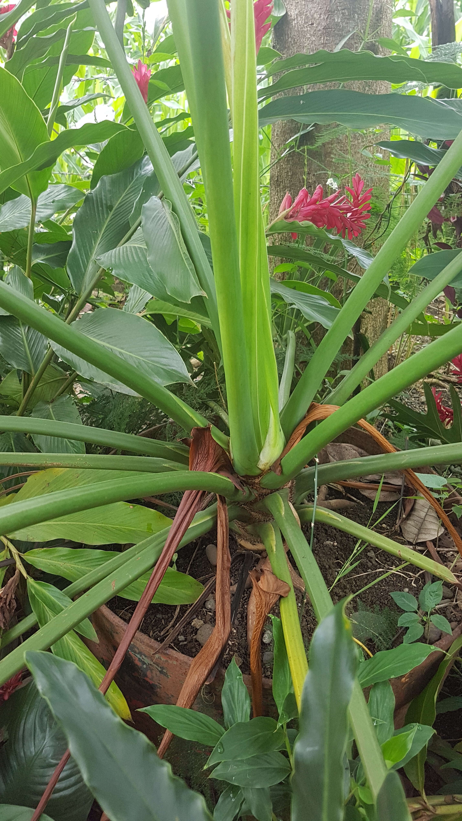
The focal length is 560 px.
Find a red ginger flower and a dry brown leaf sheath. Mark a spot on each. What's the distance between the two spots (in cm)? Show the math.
Red ginger flower: at (330, 209), depth ≈ 93.5 cm
Dry brown leaf sheath: at (219, 629), depth ≈ 66.9 cm
Difference in the image plane ≈ 62.6 cm
Depth difference = 93.5 - 66.9 = 26.6 cm
Total distance = √(difference in the image plane² + depth difference²) = √(62.6² + 26.6²) = 68.0 cm
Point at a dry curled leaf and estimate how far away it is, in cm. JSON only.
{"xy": [259, 617], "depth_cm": 69.8}
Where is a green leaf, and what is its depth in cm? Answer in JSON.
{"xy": [127, 347], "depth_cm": 77.1}
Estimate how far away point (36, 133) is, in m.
0.804
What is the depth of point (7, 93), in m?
0.752
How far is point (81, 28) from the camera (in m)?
1.008
